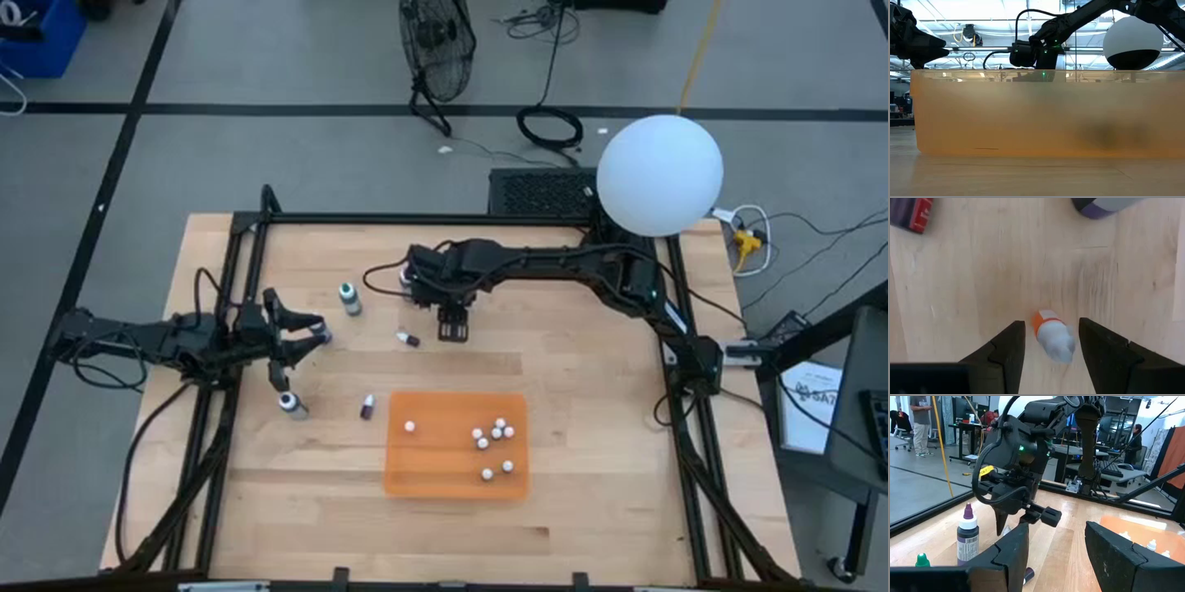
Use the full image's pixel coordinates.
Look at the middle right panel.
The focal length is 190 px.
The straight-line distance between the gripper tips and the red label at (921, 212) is 91mm.
